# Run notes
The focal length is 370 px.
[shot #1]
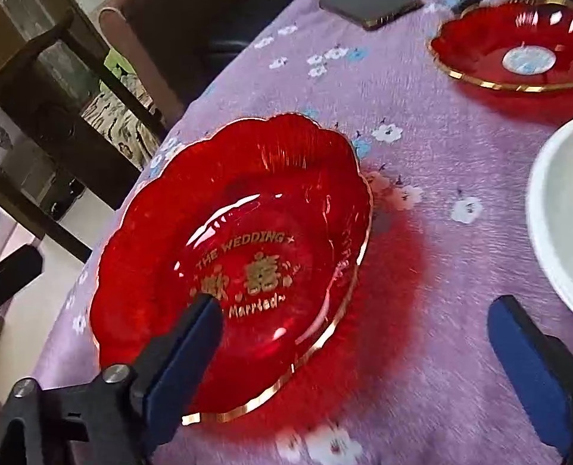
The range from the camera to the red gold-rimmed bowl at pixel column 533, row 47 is 8.9 in.
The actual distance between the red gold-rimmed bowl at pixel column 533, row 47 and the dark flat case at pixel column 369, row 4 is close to 8.9 in.
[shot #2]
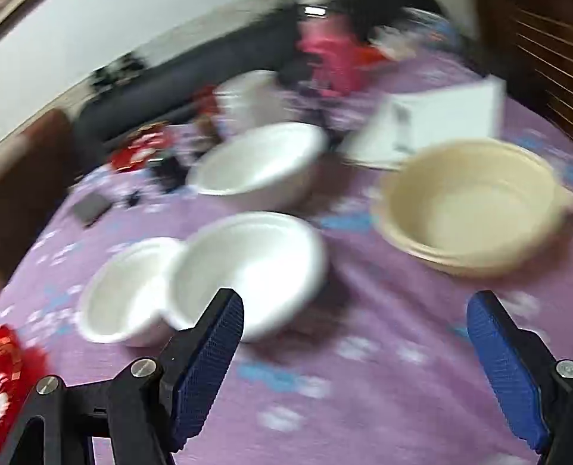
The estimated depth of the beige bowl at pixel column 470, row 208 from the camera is 11.5 in.
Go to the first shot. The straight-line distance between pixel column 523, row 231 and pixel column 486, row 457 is 4.7 in.
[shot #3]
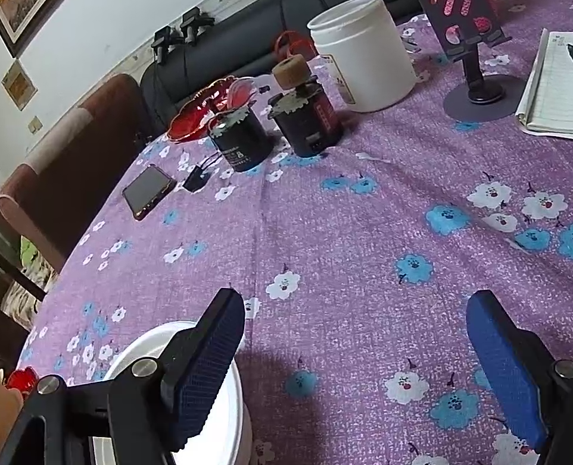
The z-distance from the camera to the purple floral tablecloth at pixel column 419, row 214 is 8.7 in.
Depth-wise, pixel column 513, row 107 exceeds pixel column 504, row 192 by 1.9 in.
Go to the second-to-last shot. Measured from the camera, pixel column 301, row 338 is 10.6 in away.
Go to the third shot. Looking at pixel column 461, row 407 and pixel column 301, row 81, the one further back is pixel column 301, row 81.
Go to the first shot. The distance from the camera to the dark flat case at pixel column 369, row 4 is 14.9 in.
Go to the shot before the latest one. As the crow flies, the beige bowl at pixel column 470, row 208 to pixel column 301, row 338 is 7.2 in.
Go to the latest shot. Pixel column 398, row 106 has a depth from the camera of 13.3 in.
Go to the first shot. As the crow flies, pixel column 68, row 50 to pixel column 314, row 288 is 131.7 in.
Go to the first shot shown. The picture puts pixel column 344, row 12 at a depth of 15.5 in.
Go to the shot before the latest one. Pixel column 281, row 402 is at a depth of 9.2 in.
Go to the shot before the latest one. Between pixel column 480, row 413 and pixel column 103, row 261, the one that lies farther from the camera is pixel column 103, row 261.
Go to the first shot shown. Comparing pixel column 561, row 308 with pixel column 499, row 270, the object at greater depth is pixel column 499, row 270.
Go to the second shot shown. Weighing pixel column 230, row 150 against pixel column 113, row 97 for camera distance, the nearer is pixel column 230, row 150.
